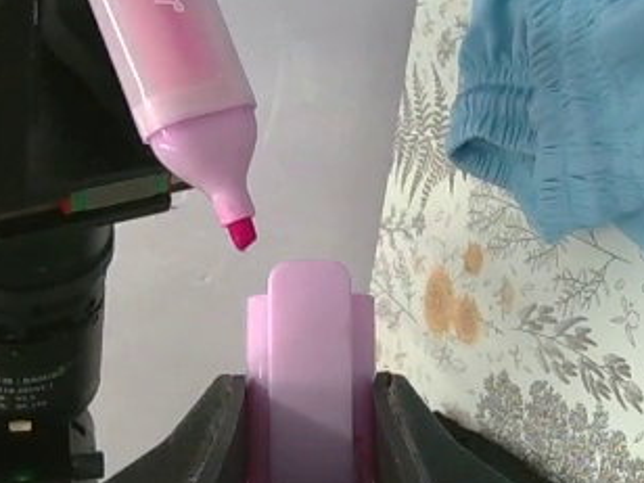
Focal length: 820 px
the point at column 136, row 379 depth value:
69.3 centimetres
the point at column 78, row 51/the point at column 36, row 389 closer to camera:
the point at column 78, row 51
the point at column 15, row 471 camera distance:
28.1 centimetres
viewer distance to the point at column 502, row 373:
46.4 centimetres
